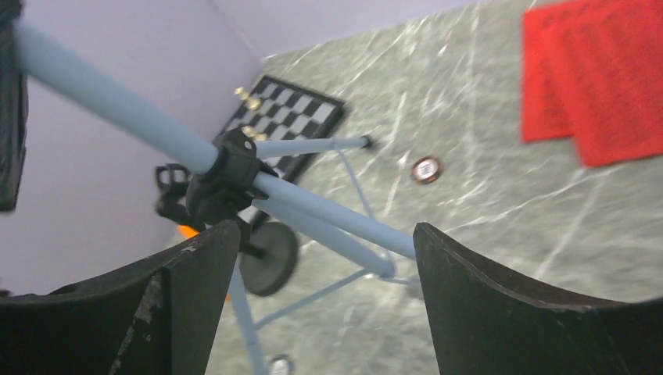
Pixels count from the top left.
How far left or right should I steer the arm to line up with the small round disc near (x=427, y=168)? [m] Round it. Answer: 0.12 m right.
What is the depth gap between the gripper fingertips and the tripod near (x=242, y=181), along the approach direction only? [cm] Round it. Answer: About 5 cm.
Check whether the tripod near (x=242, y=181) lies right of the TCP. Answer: No.
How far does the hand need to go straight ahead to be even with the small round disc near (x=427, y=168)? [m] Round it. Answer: About 0.21 m.
